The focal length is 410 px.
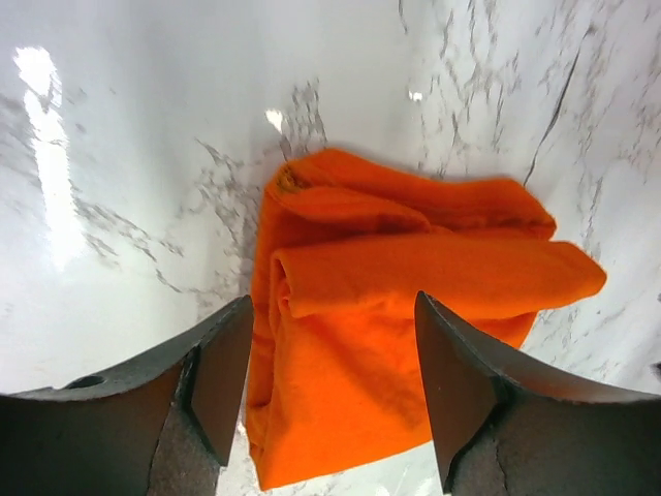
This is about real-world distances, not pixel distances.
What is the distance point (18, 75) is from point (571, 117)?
27.0 centimetres

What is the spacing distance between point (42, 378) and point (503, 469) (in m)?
0.21

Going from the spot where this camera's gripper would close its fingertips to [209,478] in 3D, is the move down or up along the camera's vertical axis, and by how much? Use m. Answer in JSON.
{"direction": "down", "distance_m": 0.037}

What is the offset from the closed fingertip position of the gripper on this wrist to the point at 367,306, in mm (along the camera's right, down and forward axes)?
(15, 5, 22)

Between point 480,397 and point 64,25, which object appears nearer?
point 480,397

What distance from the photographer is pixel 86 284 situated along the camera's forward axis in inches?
7.05

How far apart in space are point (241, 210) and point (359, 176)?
5.8 centimetres

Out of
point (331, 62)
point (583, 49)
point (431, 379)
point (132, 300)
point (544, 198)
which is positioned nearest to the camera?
point (431, 379)

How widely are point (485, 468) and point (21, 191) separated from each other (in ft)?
0.58

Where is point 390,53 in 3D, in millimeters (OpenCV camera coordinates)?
(24, -87, 178)

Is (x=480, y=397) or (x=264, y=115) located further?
(x=264, y=115)

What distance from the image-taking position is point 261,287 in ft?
0.65

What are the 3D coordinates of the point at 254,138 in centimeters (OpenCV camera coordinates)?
(-3.5, -4.8, 17.4)

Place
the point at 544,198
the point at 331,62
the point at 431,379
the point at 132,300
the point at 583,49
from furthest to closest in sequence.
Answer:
the point at 544,198, the point at 583,49, the point at 132,300, the point at 331,62, the point at 431,379

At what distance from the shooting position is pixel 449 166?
0.22m

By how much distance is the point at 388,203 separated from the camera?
0.20 m

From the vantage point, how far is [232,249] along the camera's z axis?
198 mm

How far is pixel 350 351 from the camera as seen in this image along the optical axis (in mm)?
214

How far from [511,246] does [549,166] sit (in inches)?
3.06

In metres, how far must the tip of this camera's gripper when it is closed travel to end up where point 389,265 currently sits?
0.04

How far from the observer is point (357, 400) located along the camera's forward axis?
0.734 ft

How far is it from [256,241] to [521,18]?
0.547 ft

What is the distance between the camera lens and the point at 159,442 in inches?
2.77

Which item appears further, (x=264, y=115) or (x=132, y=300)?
(x=132, y=300)

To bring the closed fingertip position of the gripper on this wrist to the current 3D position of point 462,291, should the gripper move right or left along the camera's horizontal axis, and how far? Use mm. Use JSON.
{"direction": "right", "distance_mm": 60}

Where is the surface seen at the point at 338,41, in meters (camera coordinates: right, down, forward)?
(0.001, -0.086, 0.167)

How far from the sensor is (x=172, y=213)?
0.18m
